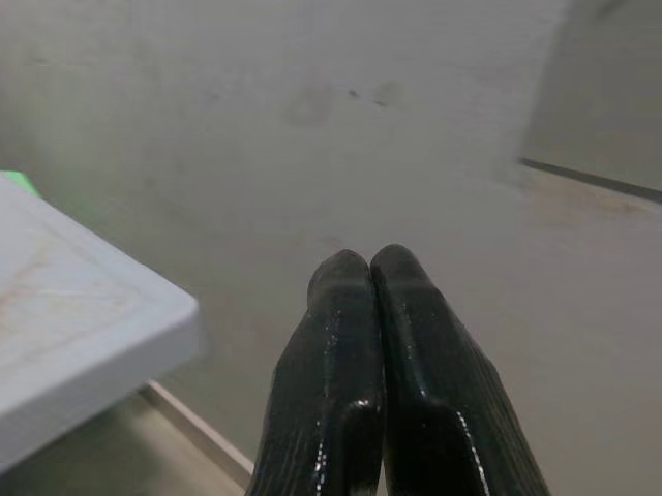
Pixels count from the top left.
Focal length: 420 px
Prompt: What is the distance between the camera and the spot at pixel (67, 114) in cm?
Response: In this image, the depth of the spot at pixel (67, 114) is roughly 91cm.

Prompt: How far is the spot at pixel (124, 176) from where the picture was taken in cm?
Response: The camera is separated from the spot at pixel (124, 176) by 86cm.

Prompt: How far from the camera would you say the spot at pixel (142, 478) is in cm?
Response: The camera is separated from the spot at pixel (142, 478) by 91cm.

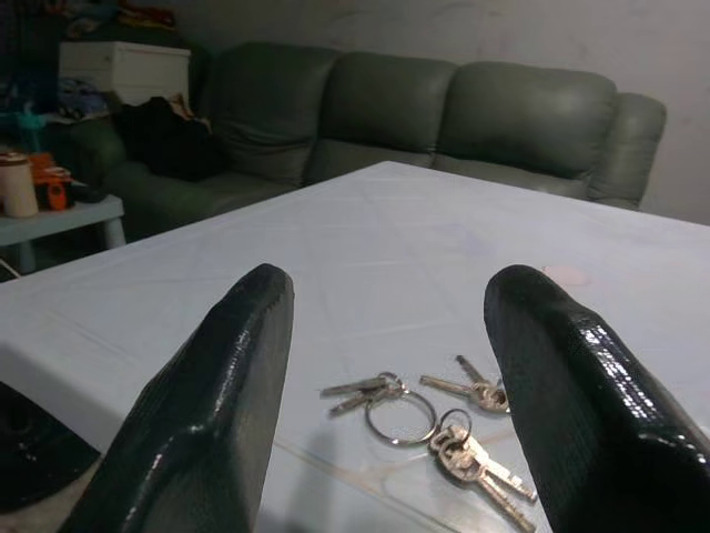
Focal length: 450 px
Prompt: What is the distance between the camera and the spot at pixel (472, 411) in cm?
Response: In this image, the depth of the spot at pixel (472, 411) is roughly 26cm.

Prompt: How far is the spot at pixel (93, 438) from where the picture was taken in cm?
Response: The camera is separated from the spot at pixel (93, 438) by 25cm.

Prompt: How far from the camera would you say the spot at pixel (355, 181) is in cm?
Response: The camera is separated from the spot at pixel (355, 181) by 77cm.

